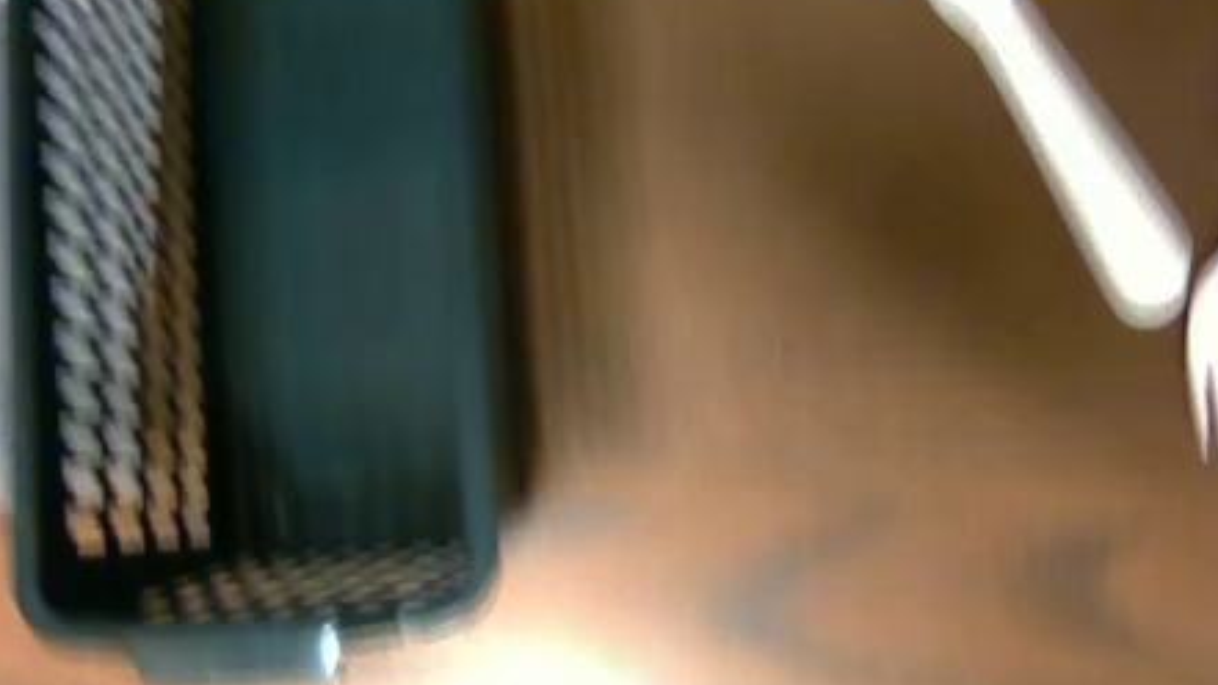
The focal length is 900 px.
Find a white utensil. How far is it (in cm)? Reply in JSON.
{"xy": [1125, 225], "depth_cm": 27.3}
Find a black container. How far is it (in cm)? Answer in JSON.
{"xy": [261, 183], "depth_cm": 31.6}
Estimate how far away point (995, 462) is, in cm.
27.5
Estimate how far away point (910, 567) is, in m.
0.28
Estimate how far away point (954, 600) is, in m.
0.27
